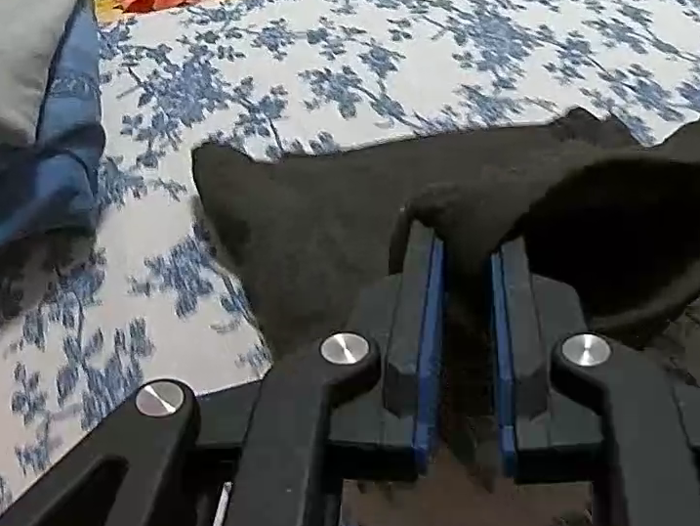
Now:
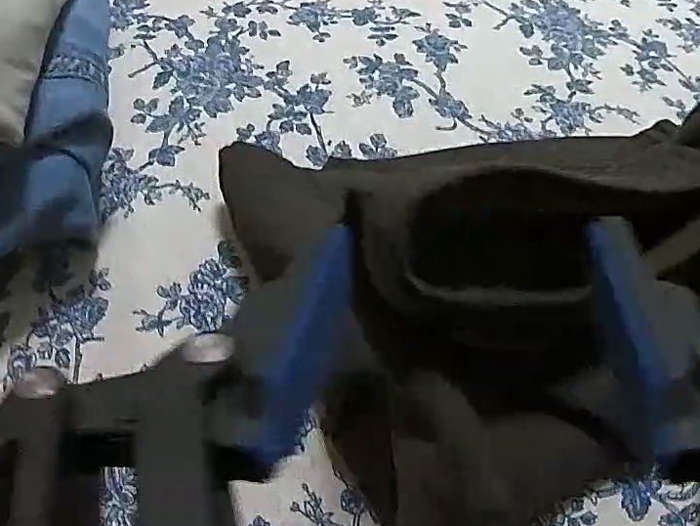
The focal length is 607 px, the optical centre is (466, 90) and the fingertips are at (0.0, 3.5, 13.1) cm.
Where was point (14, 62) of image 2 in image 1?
[25, 82]
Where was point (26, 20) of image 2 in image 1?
[32, 49]
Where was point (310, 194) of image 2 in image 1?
[269, 181]
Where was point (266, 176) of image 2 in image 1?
[231, 169]
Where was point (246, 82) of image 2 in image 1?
[216, 97]
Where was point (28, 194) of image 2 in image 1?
[39, 186]
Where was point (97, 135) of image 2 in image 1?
[93, 141]
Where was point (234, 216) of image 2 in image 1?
[205, 202]
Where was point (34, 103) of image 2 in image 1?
[42, 114]
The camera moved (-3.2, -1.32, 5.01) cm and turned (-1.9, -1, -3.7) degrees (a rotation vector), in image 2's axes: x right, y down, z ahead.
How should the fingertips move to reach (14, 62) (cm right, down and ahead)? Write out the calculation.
Same point in image 1: (25, 82)
Lens distortion: too large to triangulate
Estimated depth ≈ 16.3 cm
Right of the camera ≈ -15.3 cm
Down from the camera ≈ -1.0 cm
From the fingertips = (right, down, depth) − fingertips = (-15.3, -1.0, 16.3) − (0.0, 3.5, 13.1) = (-15.3, -4.5, 3.2) cm
If I closed now, would that point be between the fingertips? no
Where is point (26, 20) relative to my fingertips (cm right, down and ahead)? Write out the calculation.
Same point in image 1: (32, 49)
Lens distortion: too large to triangulate
Estimated depth ≈ 17.3 cm
Right of the camera ≈ -15.6 cm
Down from the camera ≈ -2.5 cm
From the fingertips = (right, down, depth) − fingertips = (-15.6, -2.5, 17.3) − (0.0, 3.5, 13.1) = (-15.6, -6.0, 4.2) cm
If I closed now, would that point be between the fingertips? no
